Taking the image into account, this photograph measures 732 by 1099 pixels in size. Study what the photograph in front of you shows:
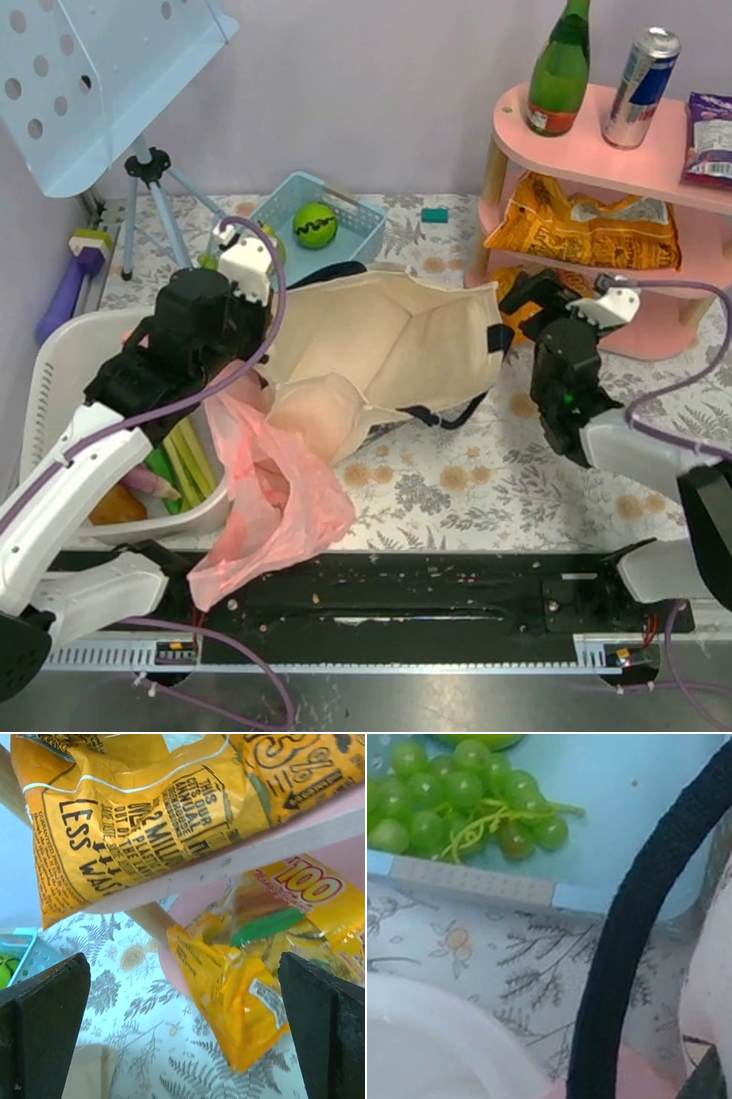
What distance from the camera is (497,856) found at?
44.4 centimetres

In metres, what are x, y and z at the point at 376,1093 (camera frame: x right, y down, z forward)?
(-0.076, 0.081, 0.370)

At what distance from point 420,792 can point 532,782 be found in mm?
57

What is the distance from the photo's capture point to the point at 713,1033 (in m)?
0.119

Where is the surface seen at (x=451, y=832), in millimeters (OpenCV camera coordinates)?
(-47, -42, 415)

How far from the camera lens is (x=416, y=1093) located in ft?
1.252

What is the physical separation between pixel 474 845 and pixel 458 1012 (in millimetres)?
156

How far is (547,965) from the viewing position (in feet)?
1.404

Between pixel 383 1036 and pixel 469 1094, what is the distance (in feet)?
0.336

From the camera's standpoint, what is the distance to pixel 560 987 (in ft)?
1.384

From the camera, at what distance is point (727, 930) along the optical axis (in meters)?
0.124

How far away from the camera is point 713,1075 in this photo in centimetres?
11.6

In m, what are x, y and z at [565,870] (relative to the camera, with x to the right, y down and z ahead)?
(0.010, -0.025, 0.437)

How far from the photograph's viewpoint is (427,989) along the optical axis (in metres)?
0.282

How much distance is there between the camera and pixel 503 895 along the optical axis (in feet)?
1.172
